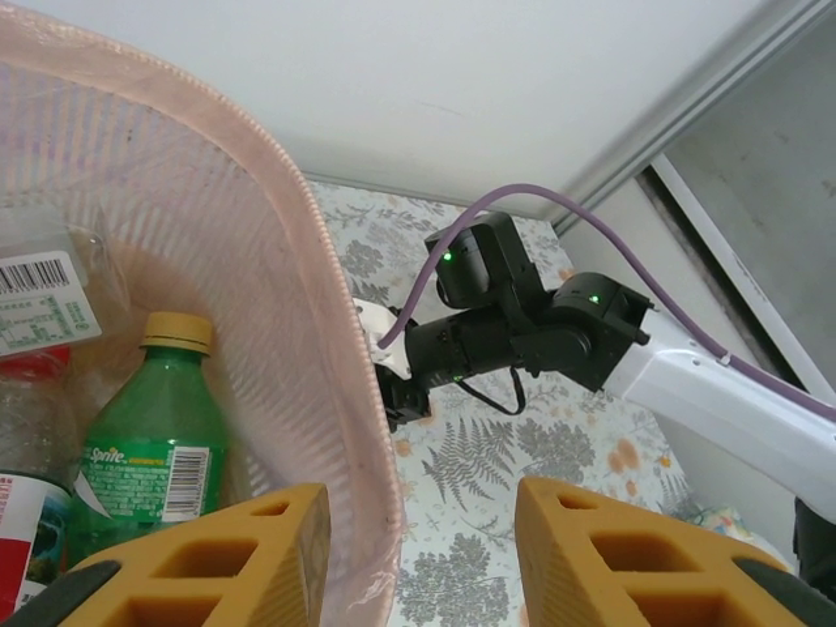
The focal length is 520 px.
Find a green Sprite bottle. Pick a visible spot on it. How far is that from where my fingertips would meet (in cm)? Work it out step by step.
Where the fingertips would meet: at (422, 505), depth ≈ 9.3 cm
Green Sprite bottle: at (158, 440), depth ≈ 22.1 cm
Forward = object depth - fingertip depth = 22.1 - 9.3 = 12.8 cm
Right of the fingertips ≈ -11.2 cm
Down from the fingertips ≈ 2.0 cm
Straight-line distance = √(forward² + right² + down²) = √(12.8² + (-11.2)² + 2.0²) = 17.1 cm
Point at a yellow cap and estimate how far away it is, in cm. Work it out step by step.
Location: (173, 329)
Opposite edges: (176, 347), (180, 314)
Span in pixels = √((180 - 176)² + (347 - 314)²) = 33 px
True span ≈ 1.6 cm
Distance from the camera = focal length · true span / span in pixels = 520 · 1.6 / 33 = 25.2 cm
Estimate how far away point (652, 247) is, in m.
0.97
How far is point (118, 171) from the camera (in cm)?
22.5
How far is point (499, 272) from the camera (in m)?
0.38
